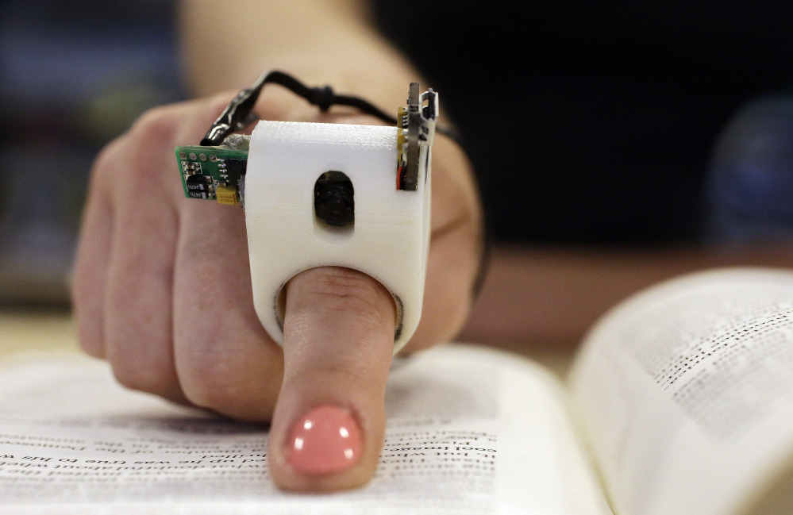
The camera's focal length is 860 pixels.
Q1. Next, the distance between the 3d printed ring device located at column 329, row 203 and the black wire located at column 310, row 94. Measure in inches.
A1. Approx. 1.6 inches.

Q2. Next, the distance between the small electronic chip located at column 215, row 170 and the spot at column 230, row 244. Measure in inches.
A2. Approx. 0.7 inches.

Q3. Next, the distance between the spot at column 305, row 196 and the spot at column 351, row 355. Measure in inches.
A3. Approx. 1.0 inches.

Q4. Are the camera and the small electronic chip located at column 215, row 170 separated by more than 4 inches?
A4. Yes.

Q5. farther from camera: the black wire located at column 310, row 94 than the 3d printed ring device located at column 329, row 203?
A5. Yes.

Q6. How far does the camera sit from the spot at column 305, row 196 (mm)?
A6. Approx. 125 millimeters.

